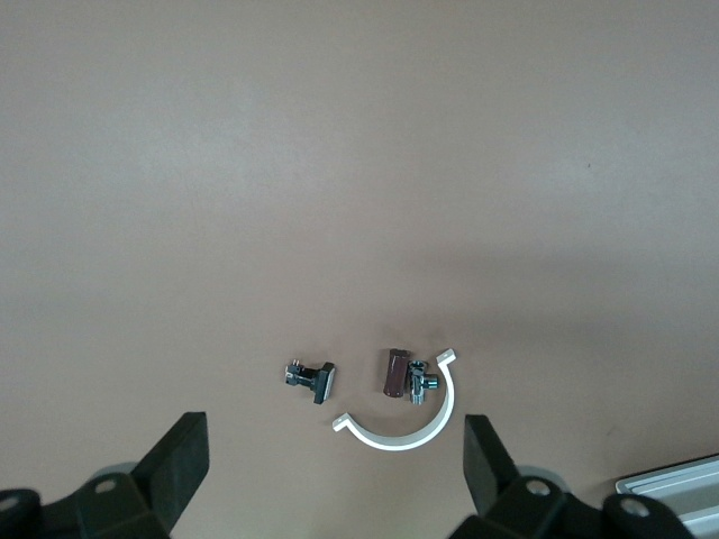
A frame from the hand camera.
Operator: Say the depth of the white C-shaped clamp near x=400, y=444. Give it in centimetres. Use a full sentence.
Robot: The distance between the lens and the white C-shaped clamp near x=400, y=444 is 61.7 cm.
Operator: Distance of point x=199, y=108 from the lens? Give it in centimetres. Use a full sentence.
Robot: The estimated depth of point x=199, y=108 from the camera is 55.0 cm.
Operator: How far does point x=322, y=119 lie from the point of view of this shot? Give it in centimetres. Tell me briefly.
Robot: The camera depth at point x=322, y=119 is 55.3 cm.
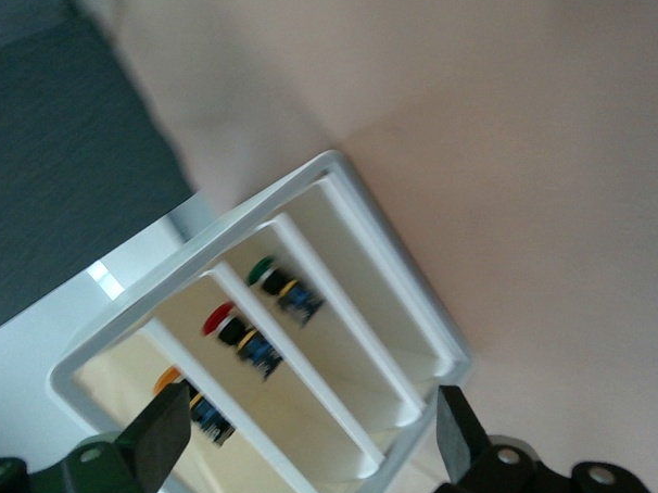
Operator: Say the depth of the green-capped button near x=263, y=270. Give it in centimetres. Use a full sentence.
Robot: The distance between the lens and the green-capped button near x=263, y=270 is 43.8 cm.
Operator: Distance of point x=591, y=223 from the lens? Give it in centimetres. Use a full sentence.
Robot: The estimated depth of point x=591, y=223 from the camera is 26.1 cm.
Operator: How far does point x=618, y=455 lie from the point of view of this shot? Give it in centimetres. Tell me briefly.
Robot: The camera depth at point x=618, y=455 is 39.1 cm.
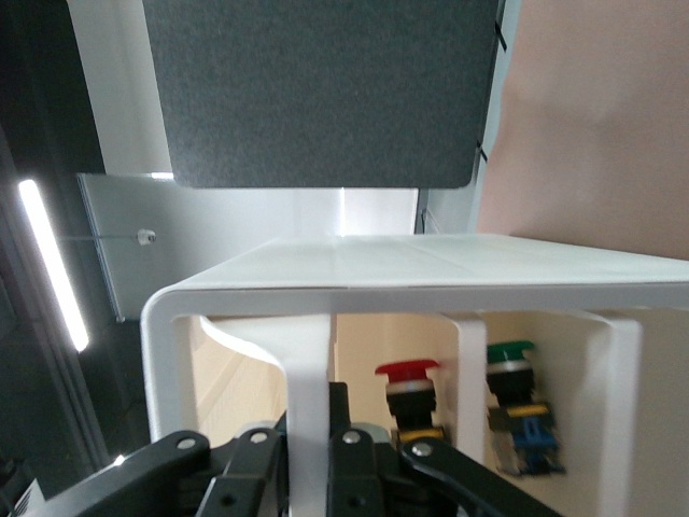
Operator: Say the depth of point x=650, y=405. Give it in centimetres. Tell me briefly.
Robot: The distance between the lens and point x=650, y=405 is 22.9 cm.
Operator: Distance of the orange-red cap near x=408, y=371 from the lens? Give it in centimetres. Use a full sentence.
Robot: The estimated depth of the orange-red cap near x=408, y=371 from the camera is 24.3 cm.
Operator: How far does point x=339, y=478 lie from the point of view of this shot? Give it in centimetres. Tell me briefly.
Robot: The camera depth at point x=339, y=478 is 9.3 cm.
